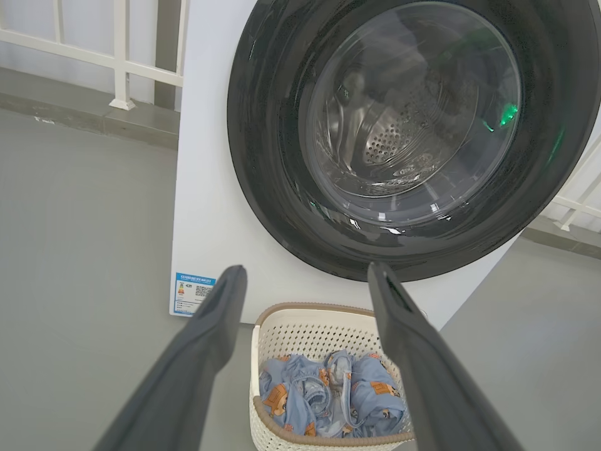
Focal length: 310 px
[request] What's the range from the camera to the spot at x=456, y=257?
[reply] Roughly 49.0cm
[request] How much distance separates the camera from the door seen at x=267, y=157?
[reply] Roughly 39.1cm
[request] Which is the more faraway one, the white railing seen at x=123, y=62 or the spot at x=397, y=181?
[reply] The white railing seen at x=123, y=62
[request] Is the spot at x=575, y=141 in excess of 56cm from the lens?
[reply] No
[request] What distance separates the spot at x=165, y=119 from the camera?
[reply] Roughly 116.8cm
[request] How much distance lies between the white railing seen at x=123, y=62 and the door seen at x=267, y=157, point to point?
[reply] Roughly 102.8cm
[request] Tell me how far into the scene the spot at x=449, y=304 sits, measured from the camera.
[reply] Roughly 62.9cm
